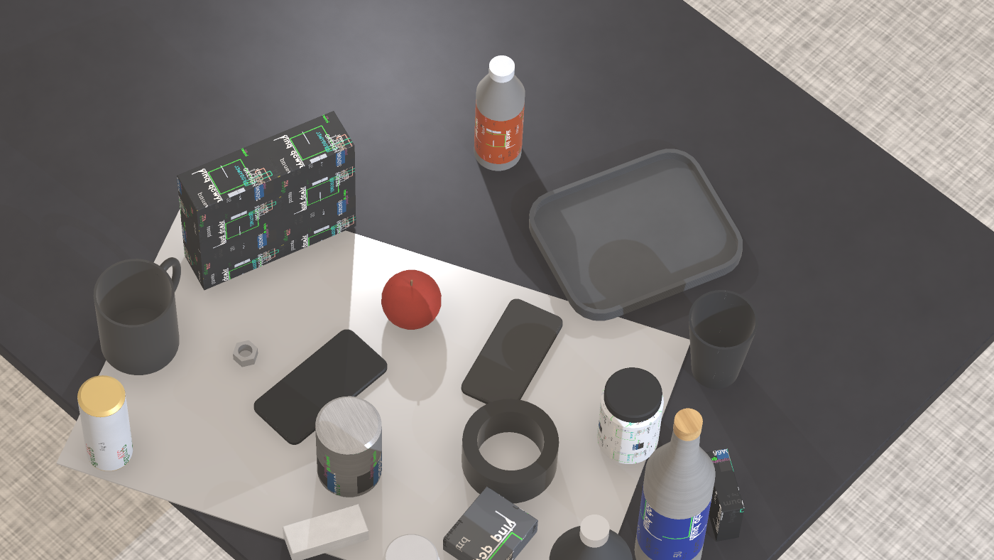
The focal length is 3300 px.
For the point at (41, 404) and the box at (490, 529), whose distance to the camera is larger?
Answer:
That's the point at (41, 404).
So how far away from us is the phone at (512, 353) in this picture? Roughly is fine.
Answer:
Roughly 3.8 metres.
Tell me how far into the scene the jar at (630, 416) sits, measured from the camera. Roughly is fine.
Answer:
It's 3.7 metres away.
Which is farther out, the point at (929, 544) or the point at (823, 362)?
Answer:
Looks like the point at (929, 544).
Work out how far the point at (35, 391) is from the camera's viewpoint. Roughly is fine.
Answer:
Estimated at 4.7 metres.
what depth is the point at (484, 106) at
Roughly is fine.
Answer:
Somewhere near 3.9 metres.
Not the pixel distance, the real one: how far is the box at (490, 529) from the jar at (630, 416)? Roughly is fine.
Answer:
~0.2 metres
